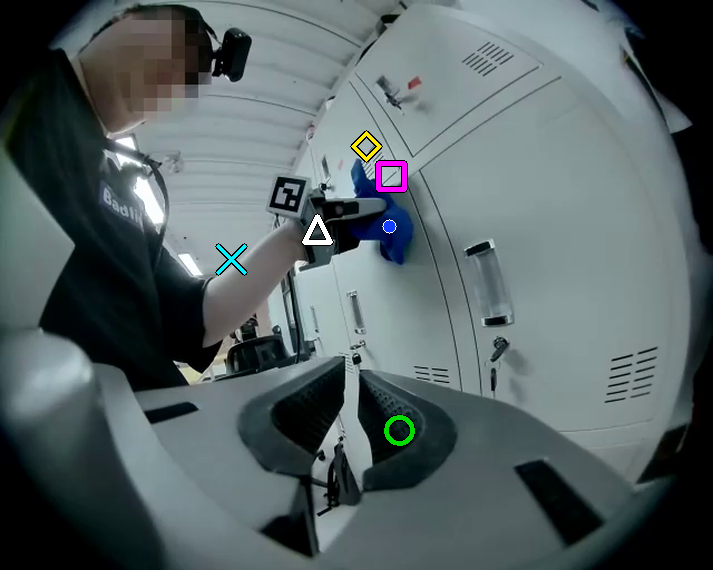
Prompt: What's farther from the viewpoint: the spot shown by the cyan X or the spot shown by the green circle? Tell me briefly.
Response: Probably the spot shown by the cyan X.

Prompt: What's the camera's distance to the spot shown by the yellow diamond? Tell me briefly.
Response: Estimated at 32.9 centimetres.

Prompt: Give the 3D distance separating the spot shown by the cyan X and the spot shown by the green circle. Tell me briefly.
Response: approx 414.4 centimetres

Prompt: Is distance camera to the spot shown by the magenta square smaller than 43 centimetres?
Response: Yes

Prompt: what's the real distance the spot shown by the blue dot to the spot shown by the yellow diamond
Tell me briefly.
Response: My estimate is 22.9 centimetres.

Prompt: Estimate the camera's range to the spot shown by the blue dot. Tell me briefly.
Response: Somewhere near 27.0 centimetres.

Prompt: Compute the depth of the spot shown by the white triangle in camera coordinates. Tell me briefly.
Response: 25.5 centimetres from the camera.

